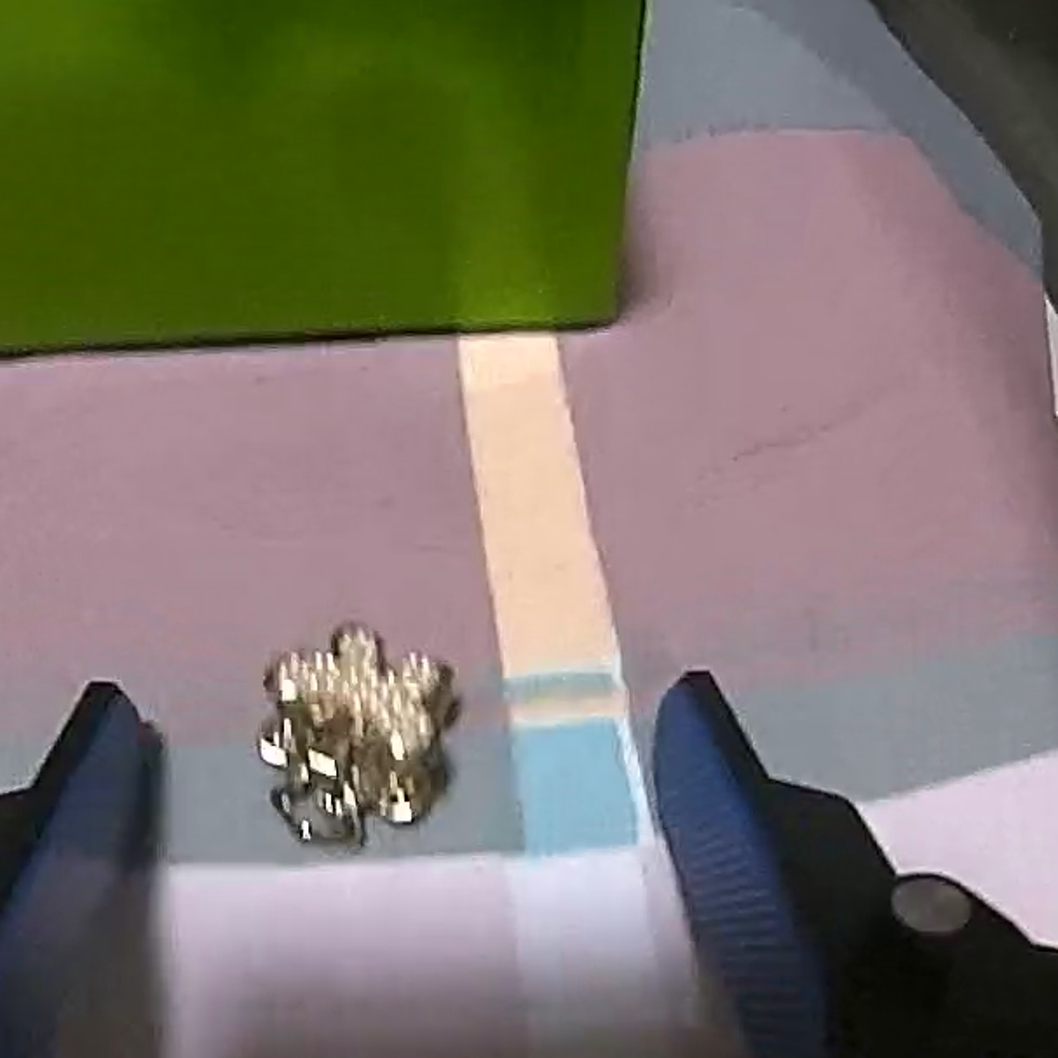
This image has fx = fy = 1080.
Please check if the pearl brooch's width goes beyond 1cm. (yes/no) Yes
